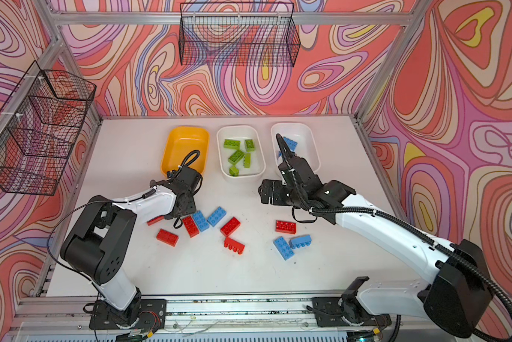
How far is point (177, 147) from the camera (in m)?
1.130
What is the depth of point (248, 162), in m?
1.068
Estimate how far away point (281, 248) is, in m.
0.850
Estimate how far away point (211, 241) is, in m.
0.884
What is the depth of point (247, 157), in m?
1.085
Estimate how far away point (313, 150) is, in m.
1.061
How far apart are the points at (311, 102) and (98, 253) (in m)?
1.076
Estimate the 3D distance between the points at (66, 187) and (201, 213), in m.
0.523
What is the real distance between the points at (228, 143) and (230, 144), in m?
0.008
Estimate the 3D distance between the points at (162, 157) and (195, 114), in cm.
33.9
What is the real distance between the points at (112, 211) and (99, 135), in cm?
75.8
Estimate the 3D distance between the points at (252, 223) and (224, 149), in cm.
32.7
